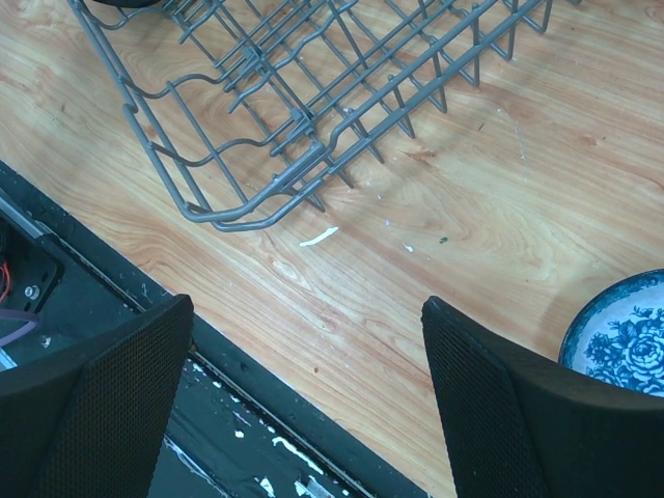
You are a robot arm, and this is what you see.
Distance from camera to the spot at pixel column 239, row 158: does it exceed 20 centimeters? yep
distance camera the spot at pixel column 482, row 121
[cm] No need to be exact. 33 centimeters
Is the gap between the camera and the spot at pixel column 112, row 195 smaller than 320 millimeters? nope
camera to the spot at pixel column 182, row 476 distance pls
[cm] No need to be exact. 36 centimeters
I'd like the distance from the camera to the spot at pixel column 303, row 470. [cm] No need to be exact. 33 centimeters
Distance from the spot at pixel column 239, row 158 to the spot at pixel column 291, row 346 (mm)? 168 millimeters
